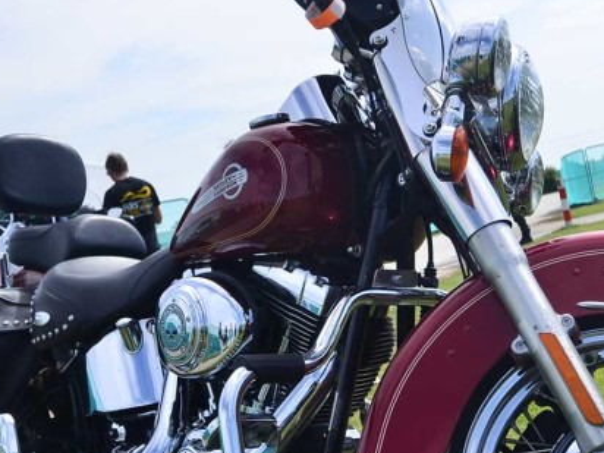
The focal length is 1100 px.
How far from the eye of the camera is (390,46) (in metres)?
2.52

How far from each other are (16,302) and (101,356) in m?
0.53

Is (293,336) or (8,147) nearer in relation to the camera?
(293,336)

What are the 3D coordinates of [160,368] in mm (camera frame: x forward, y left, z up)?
(3138, 403, -404)

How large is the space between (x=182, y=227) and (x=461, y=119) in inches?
35.4

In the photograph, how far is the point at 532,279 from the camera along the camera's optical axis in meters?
2.19

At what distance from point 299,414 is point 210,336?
33cm

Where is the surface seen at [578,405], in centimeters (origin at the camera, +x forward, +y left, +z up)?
(208, -52, -34)

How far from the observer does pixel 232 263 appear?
2897 mm

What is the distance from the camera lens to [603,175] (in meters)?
29.3

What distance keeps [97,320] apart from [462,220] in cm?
131

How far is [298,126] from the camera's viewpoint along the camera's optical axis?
2748mm

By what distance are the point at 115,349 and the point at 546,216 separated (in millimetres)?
22085

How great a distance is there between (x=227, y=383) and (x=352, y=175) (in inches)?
23.8

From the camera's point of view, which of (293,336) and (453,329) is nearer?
(453,329)

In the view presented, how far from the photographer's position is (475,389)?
7.31 ft

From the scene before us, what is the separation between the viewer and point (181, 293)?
9.08 ft

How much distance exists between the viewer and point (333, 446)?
2.53 m

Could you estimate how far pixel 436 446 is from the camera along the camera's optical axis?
86.9 inches

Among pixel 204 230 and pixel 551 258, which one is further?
pixel 204 230

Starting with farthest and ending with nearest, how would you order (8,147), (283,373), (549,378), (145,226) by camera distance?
(145,226) → (8,147) → (283,373) → (549,378)

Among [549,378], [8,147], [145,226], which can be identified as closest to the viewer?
[549,378]

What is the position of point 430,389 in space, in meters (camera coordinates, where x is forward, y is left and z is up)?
(2.24, -0.26, -0.33)
